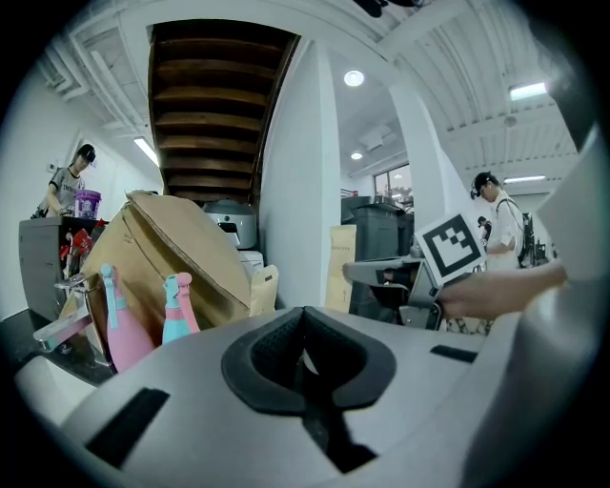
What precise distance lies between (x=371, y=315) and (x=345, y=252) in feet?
2.41

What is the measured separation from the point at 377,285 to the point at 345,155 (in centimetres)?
725.5

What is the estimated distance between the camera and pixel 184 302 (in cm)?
12.9

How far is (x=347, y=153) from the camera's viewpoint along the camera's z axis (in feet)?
19.30

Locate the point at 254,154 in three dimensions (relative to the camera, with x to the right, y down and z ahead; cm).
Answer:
(-58.7, -101.0, 150.2)

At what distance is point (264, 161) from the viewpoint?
6.587 feet

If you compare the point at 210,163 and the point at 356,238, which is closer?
the point at 356,238

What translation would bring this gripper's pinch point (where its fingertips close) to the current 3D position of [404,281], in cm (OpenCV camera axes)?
(11.8, -0.2, 4.4)

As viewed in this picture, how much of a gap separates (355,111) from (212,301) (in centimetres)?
568.7

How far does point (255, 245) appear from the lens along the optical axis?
4.120ft

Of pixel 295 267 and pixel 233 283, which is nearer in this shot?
pixel 233 283

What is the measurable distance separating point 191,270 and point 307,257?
0.54 m

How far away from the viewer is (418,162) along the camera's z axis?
2.765 feet

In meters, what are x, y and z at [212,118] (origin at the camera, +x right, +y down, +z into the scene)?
(-0.913, -1.215, 1.025)

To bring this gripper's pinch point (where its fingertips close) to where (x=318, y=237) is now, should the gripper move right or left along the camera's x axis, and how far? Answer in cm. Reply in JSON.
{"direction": "right", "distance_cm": 5.4}

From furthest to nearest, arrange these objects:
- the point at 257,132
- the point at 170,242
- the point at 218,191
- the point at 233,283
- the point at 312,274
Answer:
the point at 218,191 → the point at 257,132 → the point at 312,274 → the point at 233,283 → the point at 170,242

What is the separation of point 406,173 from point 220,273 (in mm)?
6540

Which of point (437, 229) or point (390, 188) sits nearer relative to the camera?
point (437, 229)

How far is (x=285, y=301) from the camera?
39.30 inches

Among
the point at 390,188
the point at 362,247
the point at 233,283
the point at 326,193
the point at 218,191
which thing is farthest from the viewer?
the point at 390,188

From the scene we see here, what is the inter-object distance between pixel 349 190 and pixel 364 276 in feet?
21.86

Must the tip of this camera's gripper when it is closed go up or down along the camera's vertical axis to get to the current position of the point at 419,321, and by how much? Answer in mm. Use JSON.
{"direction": "down", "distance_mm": 50}

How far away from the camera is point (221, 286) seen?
0.647 ft

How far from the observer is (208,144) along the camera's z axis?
4.019 feet

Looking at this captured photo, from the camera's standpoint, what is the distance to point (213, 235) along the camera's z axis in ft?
1.26

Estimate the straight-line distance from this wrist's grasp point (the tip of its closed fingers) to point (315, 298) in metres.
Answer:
0.53

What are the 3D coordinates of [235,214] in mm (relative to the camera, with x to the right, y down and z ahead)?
(-559, -209, 1112)
